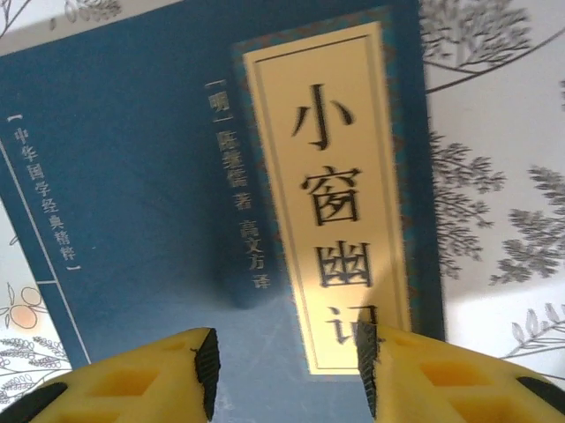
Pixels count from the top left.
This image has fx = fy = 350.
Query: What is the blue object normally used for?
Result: Reading
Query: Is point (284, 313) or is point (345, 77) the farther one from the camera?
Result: point (284, 313)
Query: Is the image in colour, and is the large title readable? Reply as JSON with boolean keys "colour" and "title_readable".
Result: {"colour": true, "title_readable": true}
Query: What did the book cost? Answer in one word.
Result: Unknown
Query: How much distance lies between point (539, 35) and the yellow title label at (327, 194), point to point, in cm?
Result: 6.2 cm
